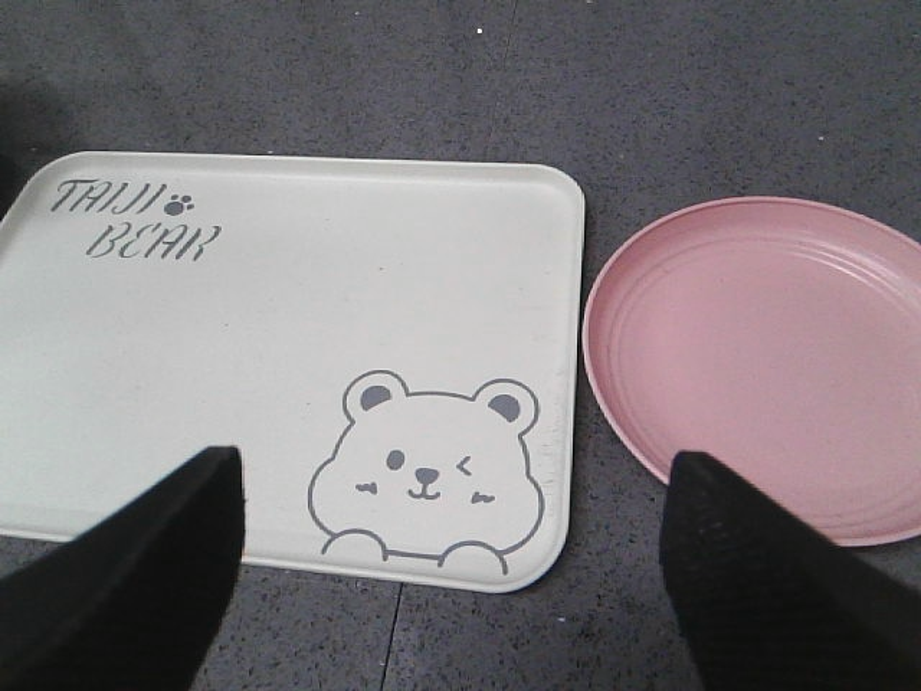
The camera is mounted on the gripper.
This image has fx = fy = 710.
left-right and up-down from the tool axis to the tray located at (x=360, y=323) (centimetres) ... left 5.4, down 7.7
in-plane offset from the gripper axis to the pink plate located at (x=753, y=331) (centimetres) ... right 16.2, down 7.1
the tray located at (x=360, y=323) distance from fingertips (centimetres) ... 30.2
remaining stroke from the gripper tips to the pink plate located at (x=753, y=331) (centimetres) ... 25.6
